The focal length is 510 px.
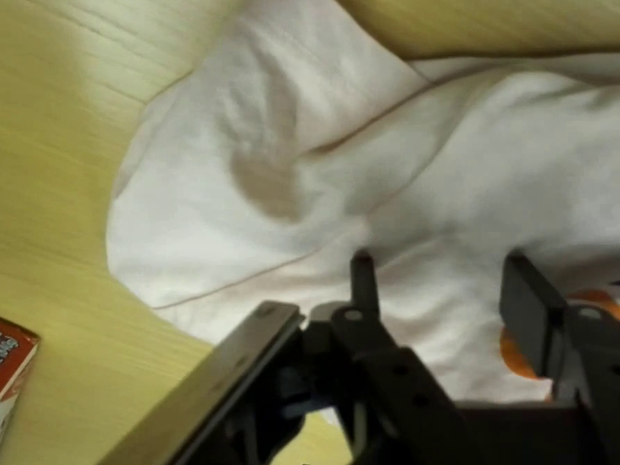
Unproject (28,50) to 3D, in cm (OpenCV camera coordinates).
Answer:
(-9.5, -6.2, 18.4)

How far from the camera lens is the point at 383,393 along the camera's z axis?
0.290ft

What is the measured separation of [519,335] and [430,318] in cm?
3.2

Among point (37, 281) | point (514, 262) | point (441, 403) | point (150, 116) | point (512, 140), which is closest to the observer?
point (441, 403)

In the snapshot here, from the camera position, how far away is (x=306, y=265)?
0.17 m

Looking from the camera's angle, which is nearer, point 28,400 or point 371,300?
point 371,300

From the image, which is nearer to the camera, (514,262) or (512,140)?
(512,140)

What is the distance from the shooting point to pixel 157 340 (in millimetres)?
265

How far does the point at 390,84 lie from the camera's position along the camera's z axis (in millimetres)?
158

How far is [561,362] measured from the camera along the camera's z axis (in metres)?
0.12

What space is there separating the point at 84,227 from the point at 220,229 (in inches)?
3.63

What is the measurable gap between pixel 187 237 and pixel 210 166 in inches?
1.28

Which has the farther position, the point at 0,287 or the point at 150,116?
the point at 0,287

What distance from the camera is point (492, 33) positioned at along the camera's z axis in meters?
0.16

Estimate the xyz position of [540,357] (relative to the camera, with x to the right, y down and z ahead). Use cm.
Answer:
(6.2, 3.4, 13.2)

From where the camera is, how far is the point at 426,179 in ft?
0.46

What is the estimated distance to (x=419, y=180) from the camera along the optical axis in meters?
0.14

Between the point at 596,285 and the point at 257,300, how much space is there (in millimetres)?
112

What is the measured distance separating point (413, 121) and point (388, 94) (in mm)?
24

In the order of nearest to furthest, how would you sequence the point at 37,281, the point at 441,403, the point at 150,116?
the point at 441,403 → the point at 150,116 → the point at 37,281

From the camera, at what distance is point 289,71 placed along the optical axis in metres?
0.15

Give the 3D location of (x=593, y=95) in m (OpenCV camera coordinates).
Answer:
(0.070, -0.034, 0.121)
